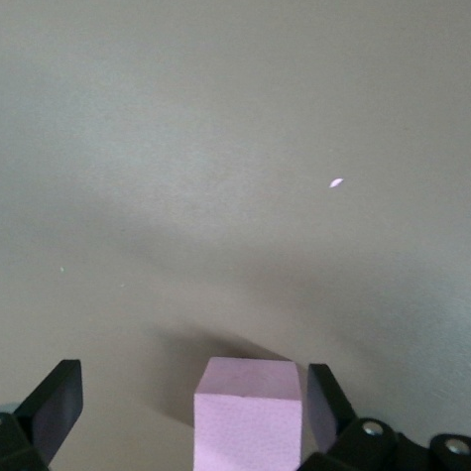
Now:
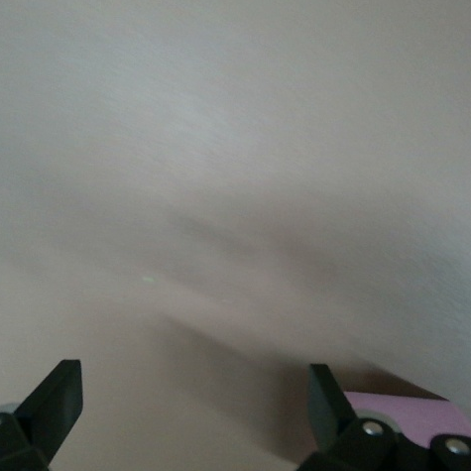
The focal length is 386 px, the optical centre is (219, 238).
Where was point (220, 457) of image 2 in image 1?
[119, 419]
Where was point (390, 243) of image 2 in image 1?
[241, 236]
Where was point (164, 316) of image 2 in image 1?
[73, 299]
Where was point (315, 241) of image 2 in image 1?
[186, 236]
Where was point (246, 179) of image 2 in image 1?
[134, 190]
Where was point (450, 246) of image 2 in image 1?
[285, 238]
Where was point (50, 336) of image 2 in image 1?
out of view
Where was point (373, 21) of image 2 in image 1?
[220, 76]
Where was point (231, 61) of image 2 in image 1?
[122, 104]
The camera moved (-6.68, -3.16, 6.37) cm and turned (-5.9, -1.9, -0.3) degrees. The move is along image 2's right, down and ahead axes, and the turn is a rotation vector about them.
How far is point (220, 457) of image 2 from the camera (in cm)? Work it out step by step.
In image 1: (119, 419)
Lens distortion: small
Corrected for the turn = (119, 419) rotated by (5.9, 1.9, 0.3) degrees = (136, 371)
Shift in y = 371 − 457 = -86 px
Pixels from centre = 371 − 238 = 133 px
Depth = (focal length × move down − pixels from centre × move ahead) ÷ shift = (386 × (-3.16) − 133 × 6.37) ÷ (-86) = (-1219.76 − 847.21) ÷ (-86) = -2066.97 ÷ (-86) = 24.0 cm
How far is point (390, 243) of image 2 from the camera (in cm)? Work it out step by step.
In image 1: (241, 236)
Lens distortion: small
Corrected for the turn = (241, 236) rotated by (5.9, 1.9, 0.3) degrees = (254, 196)
Shift in x = 254 − 390 = -136 px
Pixels from centre = 254 − 219 = 35 px
Depth = (focal length × move right − pixels from centre × move ahead) ÷ shift = (386 × (-6.68) − 35 × 6.37) ÷ (-136) = (-2578.48 − 222.95) ÷ (-136) = -2801.43 ÷ (-136) = 20.6 cm
